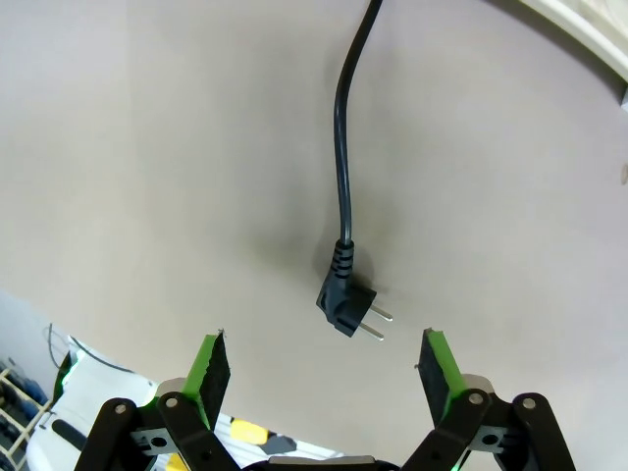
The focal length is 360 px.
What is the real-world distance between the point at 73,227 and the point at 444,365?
0.304 meters

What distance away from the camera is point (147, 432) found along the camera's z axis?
0.084 m

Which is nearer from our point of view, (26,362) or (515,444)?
(515,444)

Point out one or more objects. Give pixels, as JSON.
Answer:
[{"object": "cable", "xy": [340, 147]}]

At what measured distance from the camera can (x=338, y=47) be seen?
7.50 inches

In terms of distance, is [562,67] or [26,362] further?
[26,362]

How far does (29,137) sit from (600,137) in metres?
0.457

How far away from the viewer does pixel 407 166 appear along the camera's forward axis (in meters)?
0.214

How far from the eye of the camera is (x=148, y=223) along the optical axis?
250mm

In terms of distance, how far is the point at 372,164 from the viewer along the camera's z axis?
216mm

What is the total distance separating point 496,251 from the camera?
22.8 centimetres

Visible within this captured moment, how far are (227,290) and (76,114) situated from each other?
189mm

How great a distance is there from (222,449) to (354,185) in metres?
0.177

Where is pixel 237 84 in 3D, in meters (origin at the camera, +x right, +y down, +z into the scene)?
(-0.051, -0.100, 0.206)

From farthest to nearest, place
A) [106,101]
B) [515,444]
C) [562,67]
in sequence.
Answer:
[106,101] → [562,67] → [515,444]

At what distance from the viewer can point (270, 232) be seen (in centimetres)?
24.2

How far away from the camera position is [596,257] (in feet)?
0.714

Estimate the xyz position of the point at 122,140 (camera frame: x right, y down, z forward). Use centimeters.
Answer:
(-14.5, -7.5, 22.8)
